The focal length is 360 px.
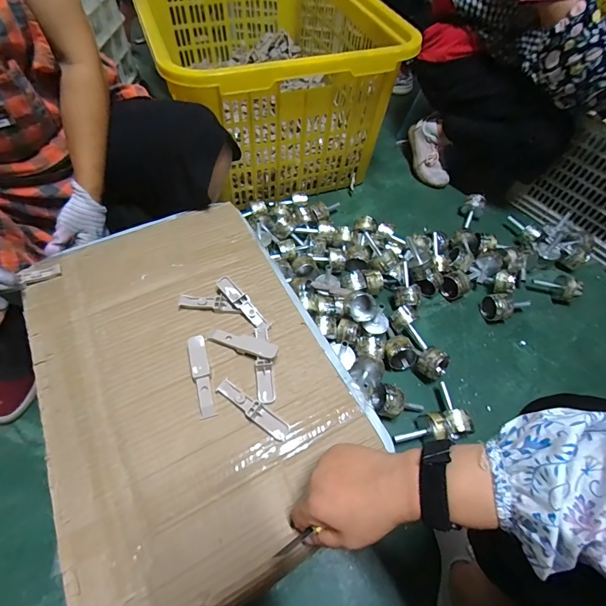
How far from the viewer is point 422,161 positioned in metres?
1.147

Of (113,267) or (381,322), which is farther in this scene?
(381,322)

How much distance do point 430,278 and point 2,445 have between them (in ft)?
3.064

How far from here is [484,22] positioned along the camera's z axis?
0.929 meters

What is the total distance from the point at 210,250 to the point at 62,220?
254 mm

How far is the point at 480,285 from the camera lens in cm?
91.1

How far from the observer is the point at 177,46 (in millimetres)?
1283

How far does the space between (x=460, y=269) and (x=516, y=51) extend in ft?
2.058

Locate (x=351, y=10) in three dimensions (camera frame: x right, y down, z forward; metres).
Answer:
(0.139, -0.836, 1.020)

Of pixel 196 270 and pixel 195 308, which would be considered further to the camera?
pixel 196 270

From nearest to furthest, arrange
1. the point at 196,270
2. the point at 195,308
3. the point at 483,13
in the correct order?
the point at 195,308, the point at 196,270, the point at 483,13

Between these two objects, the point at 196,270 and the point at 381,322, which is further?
the point at 381,322

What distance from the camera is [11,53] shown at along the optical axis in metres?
0.488

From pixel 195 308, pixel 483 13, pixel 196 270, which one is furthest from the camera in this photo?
pixel 483 13

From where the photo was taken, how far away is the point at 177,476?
0.377m

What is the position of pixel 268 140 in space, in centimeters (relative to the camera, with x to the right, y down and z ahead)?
(-8.4, -40.1, 88.1)

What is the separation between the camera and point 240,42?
4.427ft

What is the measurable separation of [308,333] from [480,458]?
0.260 metres

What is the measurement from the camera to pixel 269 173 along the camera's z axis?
37.86 inches

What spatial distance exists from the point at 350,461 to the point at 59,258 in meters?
0.520

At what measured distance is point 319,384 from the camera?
1.480 feet

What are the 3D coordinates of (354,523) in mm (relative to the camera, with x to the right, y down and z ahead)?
(43, 187, 302)

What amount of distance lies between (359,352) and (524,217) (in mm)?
777
